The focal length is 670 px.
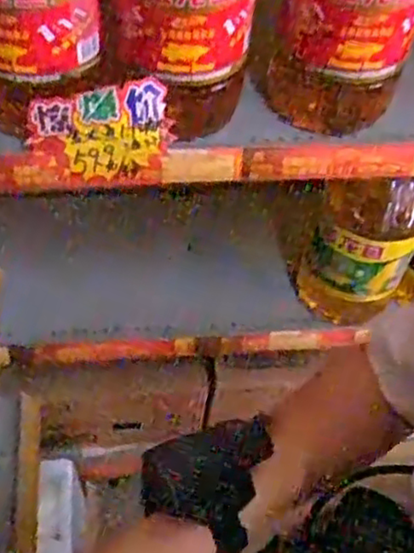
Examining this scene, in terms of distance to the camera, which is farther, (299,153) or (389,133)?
(389,133)

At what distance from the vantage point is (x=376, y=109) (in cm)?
80.4

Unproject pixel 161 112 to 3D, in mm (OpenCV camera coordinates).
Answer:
(-50, -177, 733)

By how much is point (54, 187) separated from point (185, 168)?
15.0 cm

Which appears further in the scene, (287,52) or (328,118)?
(328,118)

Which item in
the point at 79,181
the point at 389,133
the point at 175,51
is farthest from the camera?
the point at 389,133

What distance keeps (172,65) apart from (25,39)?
14.8 centimetres

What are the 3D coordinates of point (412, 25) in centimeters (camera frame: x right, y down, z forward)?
(20.6, -25.2, 70.5)

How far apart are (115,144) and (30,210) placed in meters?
0.127

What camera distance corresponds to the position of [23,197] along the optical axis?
75.6 cm

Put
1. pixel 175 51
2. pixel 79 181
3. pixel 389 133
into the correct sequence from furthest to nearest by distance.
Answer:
pixel 389 133 > pixel 79 181 > pixel 175 51

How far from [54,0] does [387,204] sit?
0.496 metres

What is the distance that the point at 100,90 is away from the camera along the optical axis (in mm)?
692

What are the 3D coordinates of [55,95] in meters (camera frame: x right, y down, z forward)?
(-0.158, -0.188, 0.700)

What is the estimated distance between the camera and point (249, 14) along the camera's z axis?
26.69 inches

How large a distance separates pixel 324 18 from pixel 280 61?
0.213 ft

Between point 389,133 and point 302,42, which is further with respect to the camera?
point 389,133

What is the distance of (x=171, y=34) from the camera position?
67.1 centimetres

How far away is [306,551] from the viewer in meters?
0.385

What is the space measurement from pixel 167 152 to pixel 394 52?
262 millimetres

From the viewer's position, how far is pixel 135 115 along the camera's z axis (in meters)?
0.715

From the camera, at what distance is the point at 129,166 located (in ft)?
2.477

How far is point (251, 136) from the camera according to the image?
80.6cm
